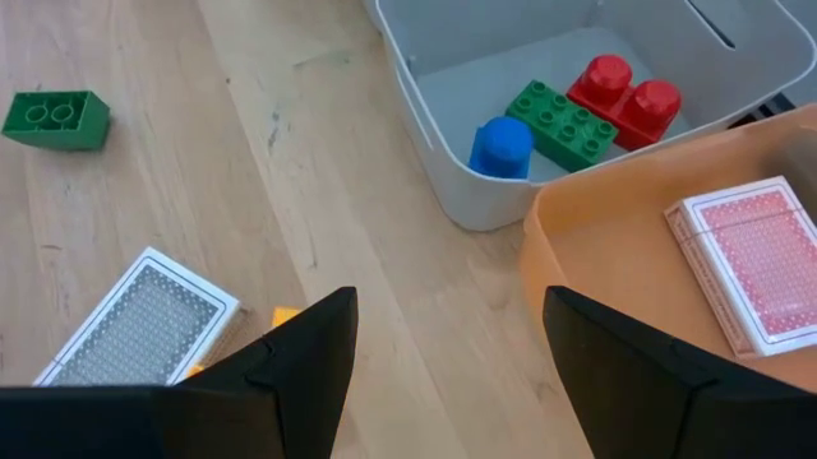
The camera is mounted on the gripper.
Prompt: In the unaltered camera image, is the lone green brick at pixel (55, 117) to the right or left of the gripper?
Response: left

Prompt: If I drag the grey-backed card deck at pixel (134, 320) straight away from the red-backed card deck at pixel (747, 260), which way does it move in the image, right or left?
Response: left

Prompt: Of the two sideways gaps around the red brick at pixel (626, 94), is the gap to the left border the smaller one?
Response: no

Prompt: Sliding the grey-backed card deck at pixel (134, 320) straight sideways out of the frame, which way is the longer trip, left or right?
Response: right

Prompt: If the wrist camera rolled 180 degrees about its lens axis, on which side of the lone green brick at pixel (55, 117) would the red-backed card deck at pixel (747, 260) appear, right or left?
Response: left

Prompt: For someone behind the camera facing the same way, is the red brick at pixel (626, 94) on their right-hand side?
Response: yes

